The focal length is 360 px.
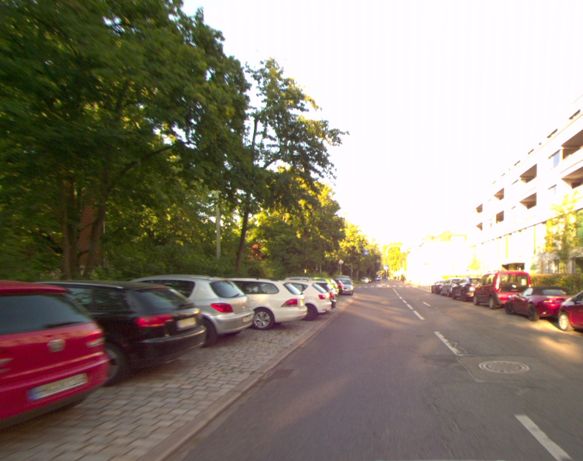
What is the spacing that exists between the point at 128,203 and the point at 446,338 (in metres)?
10.7

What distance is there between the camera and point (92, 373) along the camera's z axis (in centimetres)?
430

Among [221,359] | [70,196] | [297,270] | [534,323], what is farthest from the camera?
[297,270]

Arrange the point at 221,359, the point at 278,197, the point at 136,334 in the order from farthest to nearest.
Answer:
the point at 278,197
the point at 221,359
the point at 136,334

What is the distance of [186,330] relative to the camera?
20.8ft

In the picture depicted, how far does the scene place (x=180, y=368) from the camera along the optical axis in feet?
22.7

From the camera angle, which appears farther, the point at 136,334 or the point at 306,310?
the point at 306,310

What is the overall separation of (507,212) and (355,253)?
3758 centimetres

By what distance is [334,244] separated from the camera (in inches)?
1513

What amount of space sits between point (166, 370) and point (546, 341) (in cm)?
848

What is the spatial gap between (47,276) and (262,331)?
690 cm

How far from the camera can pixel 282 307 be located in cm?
1037

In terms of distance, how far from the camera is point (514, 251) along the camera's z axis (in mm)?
37196

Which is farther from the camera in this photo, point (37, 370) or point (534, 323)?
point (534, 323)

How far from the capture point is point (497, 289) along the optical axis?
14396mm

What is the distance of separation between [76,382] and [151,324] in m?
1.56

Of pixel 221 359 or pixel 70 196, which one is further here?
pixel 70 196

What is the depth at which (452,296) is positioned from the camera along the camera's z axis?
75.9 ft

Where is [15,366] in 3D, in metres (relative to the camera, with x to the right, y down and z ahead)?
(-2.23, 1.17, 3.54)

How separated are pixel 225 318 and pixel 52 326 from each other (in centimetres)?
418

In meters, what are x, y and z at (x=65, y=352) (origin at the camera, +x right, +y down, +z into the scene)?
(-2.12, 1.22, 4.02)

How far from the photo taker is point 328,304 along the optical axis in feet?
44.3

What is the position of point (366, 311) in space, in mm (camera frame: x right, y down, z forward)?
(3711, 3896, 16870)
